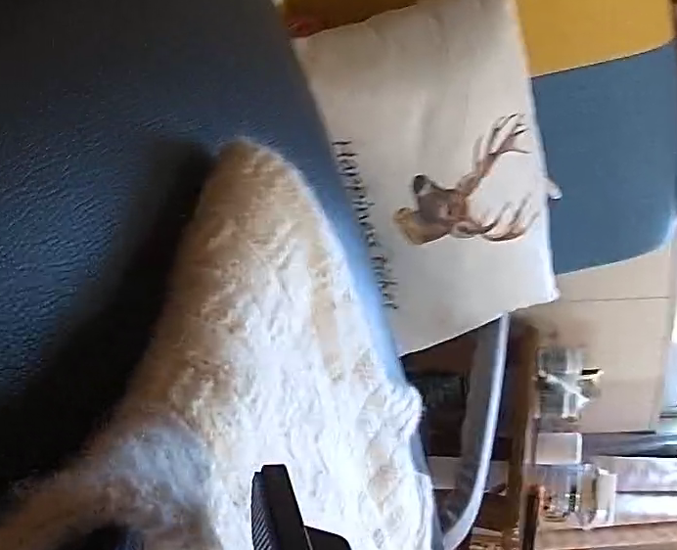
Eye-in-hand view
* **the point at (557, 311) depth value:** 138.3cm
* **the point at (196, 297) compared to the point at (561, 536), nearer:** the point at (196, 297)
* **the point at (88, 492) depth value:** 9.4cm
